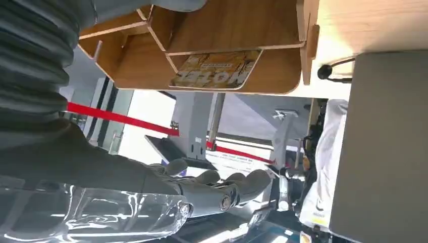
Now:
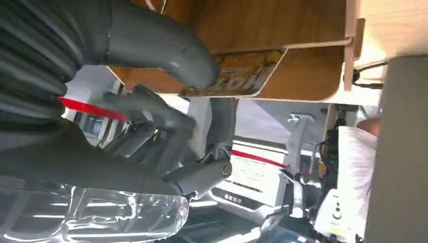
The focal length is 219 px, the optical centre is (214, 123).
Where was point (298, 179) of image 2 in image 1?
[283, 174]
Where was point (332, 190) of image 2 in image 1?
[315, 183]
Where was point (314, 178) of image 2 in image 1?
[299, 172]
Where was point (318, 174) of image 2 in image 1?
[302, 168]
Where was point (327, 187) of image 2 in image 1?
[311, 180]
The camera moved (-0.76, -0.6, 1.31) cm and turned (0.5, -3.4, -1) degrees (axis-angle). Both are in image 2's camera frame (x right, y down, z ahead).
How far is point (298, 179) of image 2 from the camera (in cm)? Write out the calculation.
Same point in image 1: (283, 174)
Lens distortion: small
With the camera's turn undone = (283, 174) rotated by (-0.5, 3.4, 1) degrees = (297, 178)
Parallax in x = 297 − 298 = -1 px, too small to triangulate
Depth by eye ≈ 194.7 cm
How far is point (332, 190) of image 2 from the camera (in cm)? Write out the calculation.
Same point in image 1: (315, 183)
Lens distortion: small
With the camera's turn undone = (315, 183) rotated by (-0.5, 3.4, 1) degrees = (330, 189)
Parallax in x = 330 − 332 = -2 px, too small to triangulate
Depth by eye ≈ 173.4 cm
